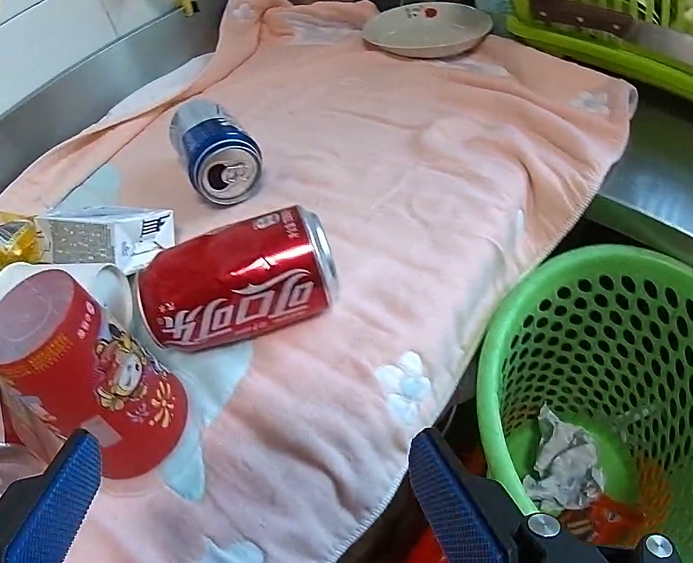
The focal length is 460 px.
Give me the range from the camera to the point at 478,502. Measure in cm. Depth: 8.4 centimeters.
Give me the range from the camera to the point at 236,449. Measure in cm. Depth: 22.9 centimeters.
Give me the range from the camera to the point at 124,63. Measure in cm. Depth: 51.6 centimeters.
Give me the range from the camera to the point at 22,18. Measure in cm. Depth: 39.2 centimeters.
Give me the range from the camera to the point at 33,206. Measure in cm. Depth: 42.9 centimeters.
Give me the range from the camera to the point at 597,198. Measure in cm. Depth: 34.6 centimeters.
